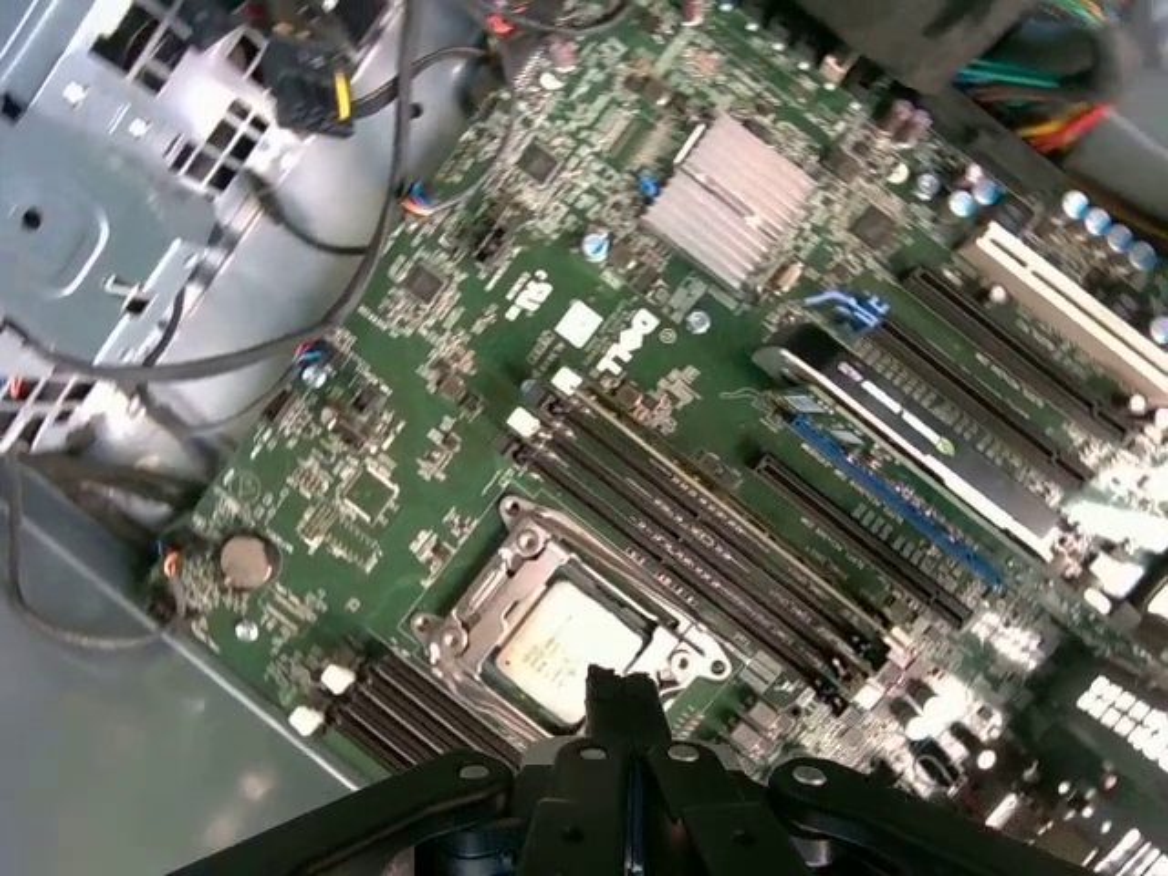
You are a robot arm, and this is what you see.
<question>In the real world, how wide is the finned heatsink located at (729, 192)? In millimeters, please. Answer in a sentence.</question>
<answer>It's about 44 mm across.</answer>
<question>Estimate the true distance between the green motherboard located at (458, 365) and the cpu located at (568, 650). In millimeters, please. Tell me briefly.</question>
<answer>About 112 mm apart.</answer>
